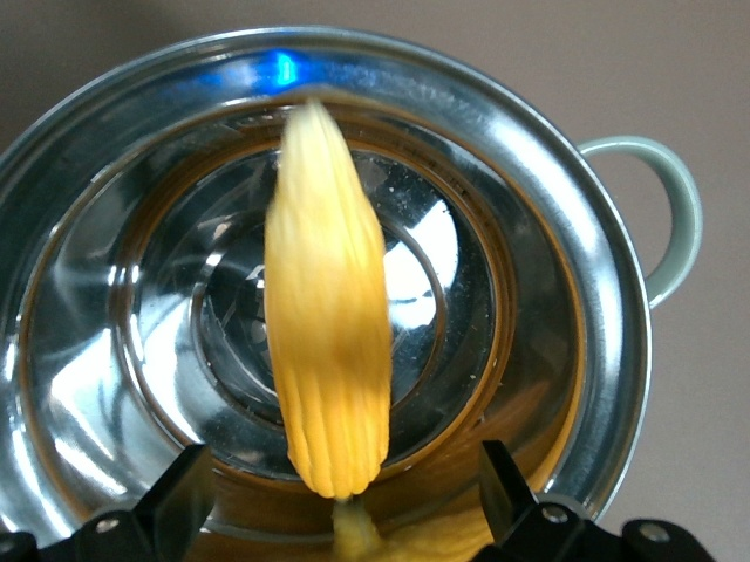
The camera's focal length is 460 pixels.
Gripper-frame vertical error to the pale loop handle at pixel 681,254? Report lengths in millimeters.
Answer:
Shift 69 mm up.
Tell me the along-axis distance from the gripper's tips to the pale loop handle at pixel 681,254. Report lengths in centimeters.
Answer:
Still 0.9 cm.
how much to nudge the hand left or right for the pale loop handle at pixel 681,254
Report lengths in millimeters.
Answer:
123 mm right, approximately.
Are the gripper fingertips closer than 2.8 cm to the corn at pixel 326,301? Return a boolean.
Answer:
False
